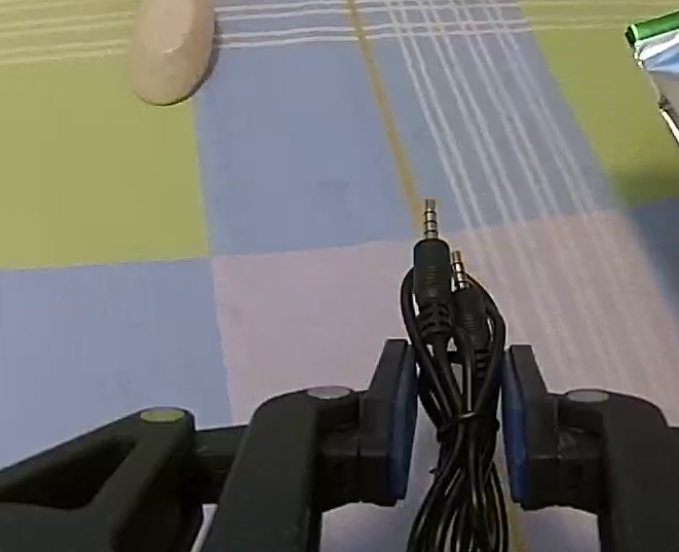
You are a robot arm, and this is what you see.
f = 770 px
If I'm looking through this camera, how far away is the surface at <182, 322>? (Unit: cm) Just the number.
23.0
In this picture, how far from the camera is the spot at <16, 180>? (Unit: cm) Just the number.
25.1
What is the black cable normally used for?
It is normally used to carry audio signals between devices.
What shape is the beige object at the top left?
Rounded and elongated.
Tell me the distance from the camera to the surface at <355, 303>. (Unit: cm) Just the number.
23.8
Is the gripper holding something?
Yes, it is.
